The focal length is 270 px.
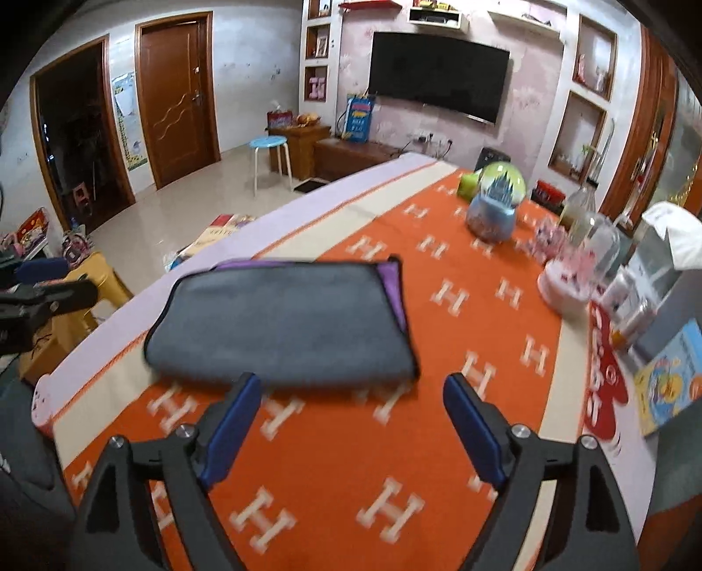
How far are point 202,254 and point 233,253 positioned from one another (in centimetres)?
5.9

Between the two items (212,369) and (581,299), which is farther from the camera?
(581,299)

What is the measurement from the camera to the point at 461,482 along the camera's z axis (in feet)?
0.65

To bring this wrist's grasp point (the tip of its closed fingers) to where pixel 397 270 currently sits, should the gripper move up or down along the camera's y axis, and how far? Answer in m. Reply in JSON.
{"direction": "up", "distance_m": 0.081}

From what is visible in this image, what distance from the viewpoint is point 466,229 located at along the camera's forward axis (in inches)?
19.14

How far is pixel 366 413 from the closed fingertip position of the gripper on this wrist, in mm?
137

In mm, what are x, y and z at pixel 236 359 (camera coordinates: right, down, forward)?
(-118, 59, 253)

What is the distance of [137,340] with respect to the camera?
270mm

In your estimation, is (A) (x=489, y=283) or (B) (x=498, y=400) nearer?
(B) (x=498, y=400)

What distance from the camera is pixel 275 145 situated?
5.675 ft

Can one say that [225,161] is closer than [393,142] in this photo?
No

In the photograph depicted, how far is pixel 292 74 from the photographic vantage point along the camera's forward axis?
2659 mm

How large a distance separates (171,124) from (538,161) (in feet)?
11.69

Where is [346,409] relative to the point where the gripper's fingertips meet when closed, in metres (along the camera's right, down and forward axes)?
(-0.007, 0.067, 0.117)

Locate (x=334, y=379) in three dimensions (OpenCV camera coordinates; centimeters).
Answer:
(-1.6, 7.4, 24.8)

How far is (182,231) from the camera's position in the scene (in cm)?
169.9

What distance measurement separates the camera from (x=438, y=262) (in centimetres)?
40.6

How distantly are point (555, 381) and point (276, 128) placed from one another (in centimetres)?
258.1

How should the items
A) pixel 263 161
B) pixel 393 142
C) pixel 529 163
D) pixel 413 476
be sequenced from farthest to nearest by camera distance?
pixel 263 161
pixel 393 142
pixel 529 163
pixel 413 476

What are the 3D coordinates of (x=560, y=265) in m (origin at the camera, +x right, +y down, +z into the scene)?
(0.361, -0.063, 0.358)

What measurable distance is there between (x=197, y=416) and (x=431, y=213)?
527mm

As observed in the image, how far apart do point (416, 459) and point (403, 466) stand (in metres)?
0.01

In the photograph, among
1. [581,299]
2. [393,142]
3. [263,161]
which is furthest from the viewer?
[263,161]

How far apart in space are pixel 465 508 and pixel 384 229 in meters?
0.43

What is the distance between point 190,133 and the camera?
2285mm

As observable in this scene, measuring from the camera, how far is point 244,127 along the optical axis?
2788 millimetres

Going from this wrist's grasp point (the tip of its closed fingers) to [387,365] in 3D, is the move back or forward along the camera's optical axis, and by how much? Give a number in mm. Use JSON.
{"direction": "forward", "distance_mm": 124}
